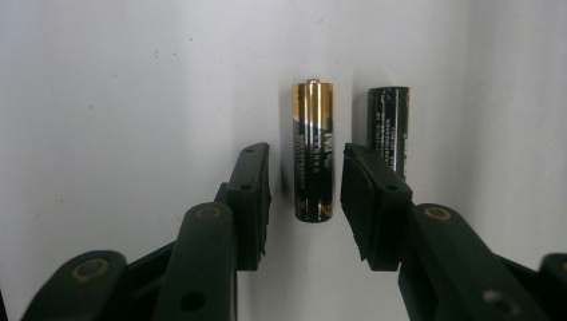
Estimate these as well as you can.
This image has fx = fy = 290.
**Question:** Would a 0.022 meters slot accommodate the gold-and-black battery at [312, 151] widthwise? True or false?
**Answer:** true

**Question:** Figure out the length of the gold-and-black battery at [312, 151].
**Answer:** about 4.5 centimeters

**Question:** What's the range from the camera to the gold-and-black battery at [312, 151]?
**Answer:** about 8.9 centimeters

